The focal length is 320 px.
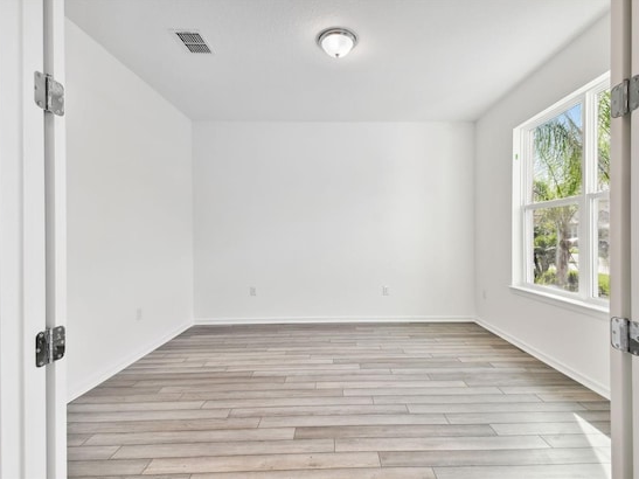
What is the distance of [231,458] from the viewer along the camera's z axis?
1722 mm

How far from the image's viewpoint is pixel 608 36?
2098mm

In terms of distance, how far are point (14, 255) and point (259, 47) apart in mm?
2458

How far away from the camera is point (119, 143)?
296cm

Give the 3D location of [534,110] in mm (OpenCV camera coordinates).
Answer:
(2071, -1241, 2925)

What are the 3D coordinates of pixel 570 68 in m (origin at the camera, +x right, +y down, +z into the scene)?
(2.03, -1.38, 2.43)

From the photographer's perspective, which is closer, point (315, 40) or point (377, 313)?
point (315, 40)

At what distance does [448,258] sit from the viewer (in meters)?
4.27

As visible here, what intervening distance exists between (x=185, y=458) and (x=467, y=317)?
12.1 ft

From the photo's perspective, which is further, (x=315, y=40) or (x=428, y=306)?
(x=428, y=306)

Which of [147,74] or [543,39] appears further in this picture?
[147,74]

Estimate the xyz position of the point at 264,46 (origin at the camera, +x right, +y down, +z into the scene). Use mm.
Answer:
(-432, -1555, 2592)

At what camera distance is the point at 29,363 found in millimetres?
781

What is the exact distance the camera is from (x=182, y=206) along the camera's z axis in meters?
4.14

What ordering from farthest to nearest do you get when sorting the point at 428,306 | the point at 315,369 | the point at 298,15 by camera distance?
1. the point at 428,306
2. the point at 315,369
3. the point at 298,15

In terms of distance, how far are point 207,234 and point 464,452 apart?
377 centimetres

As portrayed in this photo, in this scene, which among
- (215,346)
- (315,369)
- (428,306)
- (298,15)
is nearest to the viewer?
(298,15)

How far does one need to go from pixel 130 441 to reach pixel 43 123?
1858 mm

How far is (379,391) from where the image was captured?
237 centimetres

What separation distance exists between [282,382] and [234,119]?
11.0ft

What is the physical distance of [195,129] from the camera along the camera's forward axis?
4.37 metres

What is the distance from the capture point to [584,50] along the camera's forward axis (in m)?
2.29

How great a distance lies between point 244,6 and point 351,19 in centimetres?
73
